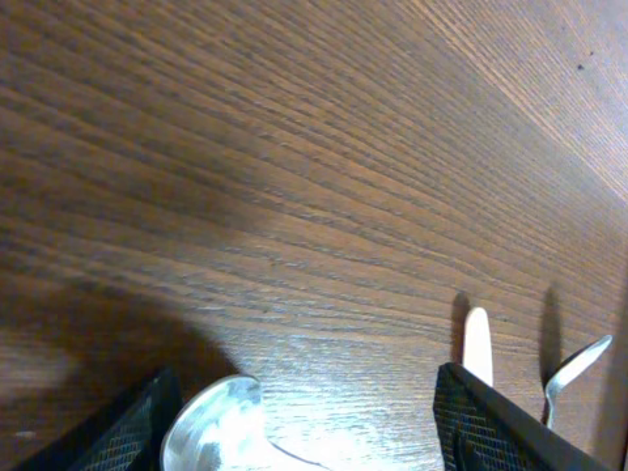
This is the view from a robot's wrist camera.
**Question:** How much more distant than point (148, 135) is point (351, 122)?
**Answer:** 3.4 cm.

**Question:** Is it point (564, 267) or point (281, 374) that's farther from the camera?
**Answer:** Point (564, 267).

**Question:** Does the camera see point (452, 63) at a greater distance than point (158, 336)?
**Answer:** Yes.

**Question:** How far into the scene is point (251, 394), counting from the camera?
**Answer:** 11.0 cm.

